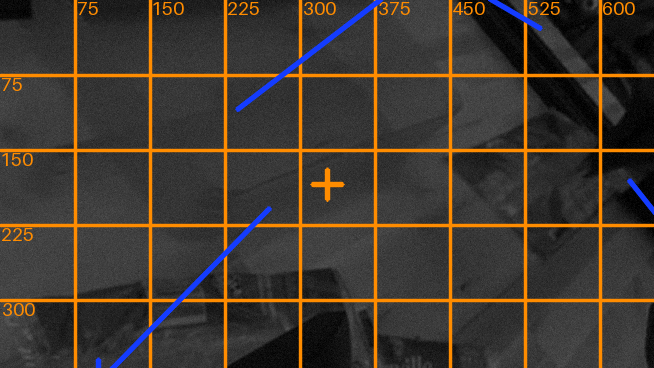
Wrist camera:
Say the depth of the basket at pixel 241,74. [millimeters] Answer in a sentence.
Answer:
The camera is separated from the basket at pixel 241,74 by 502 mm.
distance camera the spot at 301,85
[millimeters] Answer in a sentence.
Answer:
The spot at 301,85 has a depth from the camera of 531 mm.
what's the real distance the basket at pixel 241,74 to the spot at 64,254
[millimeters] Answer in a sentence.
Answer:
Between the basket at pixel 241,74 and the spot at 64,254, the distance is 208 mm.
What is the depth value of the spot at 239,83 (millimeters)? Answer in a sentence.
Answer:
The range from the camera to the spot at 239,83 is 495 mm.
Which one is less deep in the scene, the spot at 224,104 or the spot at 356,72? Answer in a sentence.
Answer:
Checking the spot at 224,104 against the spot at 356,72, the one with less depth is the spot at 224,104.
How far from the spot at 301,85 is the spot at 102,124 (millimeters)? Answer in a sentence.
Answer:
The real-world distance between the spot at 102,124 and the spot at 301,85 is approximately 182 mm.
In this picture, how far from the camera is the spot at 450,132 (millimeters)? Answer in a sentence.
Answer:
In this image, the depth of the spot at 450,132 is roughly 598 mm.
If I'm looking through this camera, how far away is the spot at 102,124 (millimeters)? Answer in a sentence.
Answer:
Relative to the camera, the spot at 102,124 sits at a depth of 395 mm.
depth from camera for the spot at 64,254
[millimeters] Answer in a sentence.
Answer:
Seen from the camera, the spot at 64,254 lies at a depth of 350 mm.
